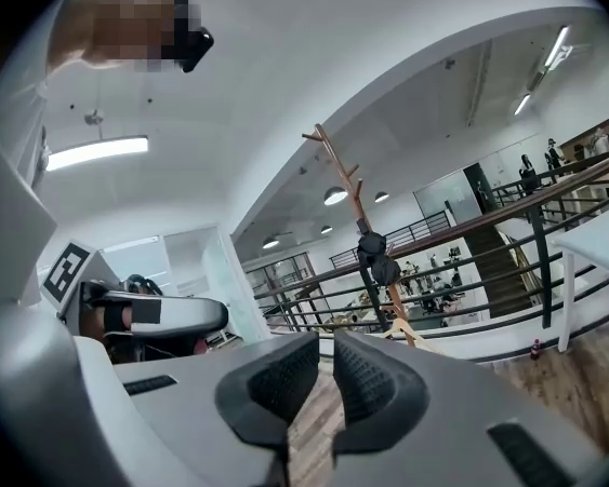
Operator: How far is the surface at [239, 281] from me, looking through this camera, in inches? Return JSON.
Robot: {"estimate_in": 114.1}
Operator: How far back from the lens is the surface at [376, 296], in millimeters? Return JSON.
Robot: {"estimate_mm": 1347}
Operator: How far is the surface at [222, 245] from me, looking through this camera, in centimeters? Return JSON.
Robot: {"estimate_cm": 297.3}
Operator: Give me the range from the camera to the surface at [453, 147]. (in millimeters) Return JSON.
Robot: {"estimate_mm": 3550}
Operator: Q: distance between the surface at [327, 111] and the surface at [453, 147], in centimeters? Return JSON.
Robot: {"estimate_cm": 542.2}
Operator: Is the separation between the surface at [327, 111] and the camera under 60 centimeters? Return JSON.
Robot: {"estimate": false}
